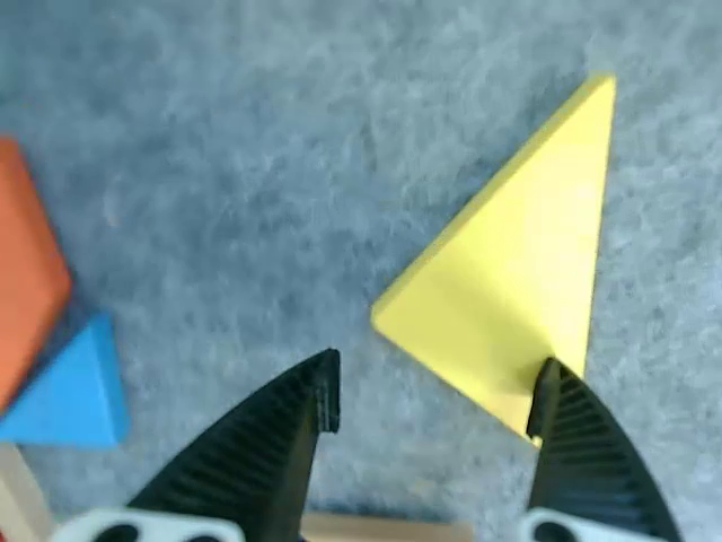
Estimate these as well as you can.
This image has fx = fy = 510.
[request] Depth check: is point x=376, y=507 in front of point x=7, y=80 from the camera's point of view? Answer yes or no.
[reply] no
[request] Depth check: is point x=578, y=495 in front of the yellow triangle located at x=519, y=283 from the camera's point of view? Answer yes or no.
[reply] yes
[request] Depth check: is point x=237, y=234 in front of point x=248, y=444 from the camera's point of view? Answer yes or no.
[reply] no
